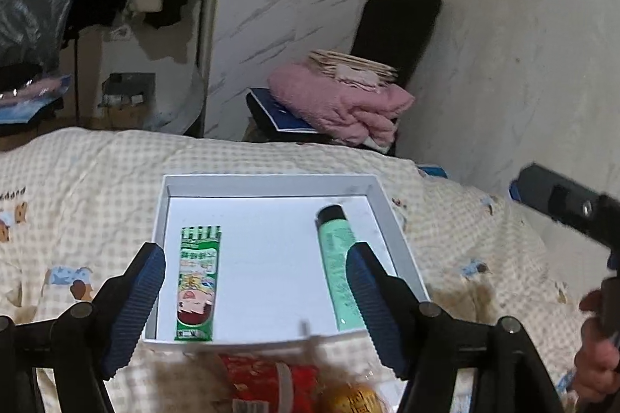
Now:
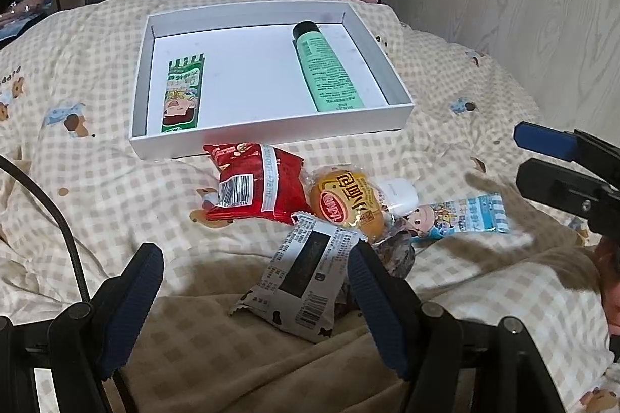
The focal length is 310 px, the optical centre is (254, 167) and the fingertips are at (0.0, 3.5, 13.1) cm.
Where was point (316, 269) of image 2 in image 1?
out of view
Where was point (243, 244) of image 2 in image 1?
out of view
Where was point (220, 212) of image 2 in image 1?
out of view
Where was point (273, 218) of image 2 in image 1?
out of view
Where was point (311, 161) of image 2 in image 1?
[323, 368]
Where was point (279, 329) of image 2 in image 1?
out of view
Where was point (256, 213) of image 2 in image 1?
out of view
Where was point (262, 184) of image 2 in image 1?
[277, 409]
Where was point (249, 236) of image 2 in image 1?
out of view
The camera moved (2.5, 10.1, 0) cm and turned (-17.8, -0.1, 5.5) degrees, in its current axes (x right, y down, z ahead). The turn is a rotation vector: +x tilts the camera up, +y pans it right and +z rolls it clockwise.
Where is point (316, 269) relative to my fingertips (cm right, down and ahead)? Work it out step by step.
Match in image 1: out of view, so can't triangulate
Depth ~ 17.7 cm
Right of the camera ~ 3.7 cm
Down from the camera ~ 6.2 cm
Offset = (right, down, depth) - fingertips = (3.7, 6.2, 17.7) - (0.0, 3.5, 13.1) = (3.7, 2.7, 4.6) cm
Would the fingertips close on that exact spot? no
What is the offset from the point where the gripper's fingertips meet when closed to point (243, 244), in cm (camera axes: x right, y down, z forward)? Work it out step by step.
Match in image 1: out of view, so can't triangulate
Depth ~ 20.4 cm
Right of the camera ~ -0.8 cm
Down from the camera ~ 5.2 cm
Offset = (right, down, depth) - fingertips = (-0.8, 5.2, 20.4) - (0.0, 3.5, 13.1) = (-0.8, 1.7, 7.3) cm
Would the fingertips close on that exact spot? no
